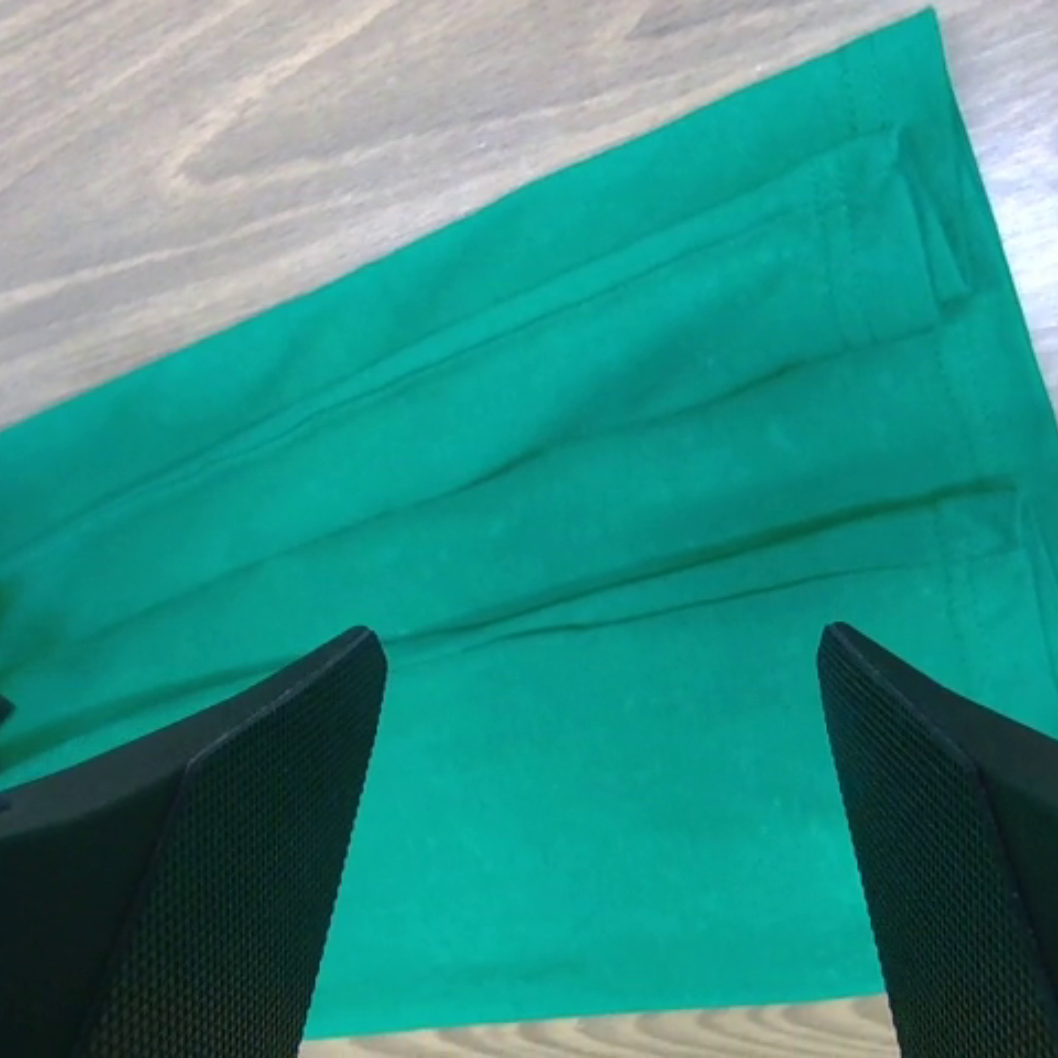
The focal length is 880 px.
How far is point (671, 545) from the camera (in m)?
0.230
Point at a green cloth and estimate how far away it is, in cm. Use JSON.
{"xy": [695, 406], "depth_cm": 22.0}
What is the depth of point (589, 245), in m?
0.217
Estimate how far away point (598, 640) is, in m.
0.240
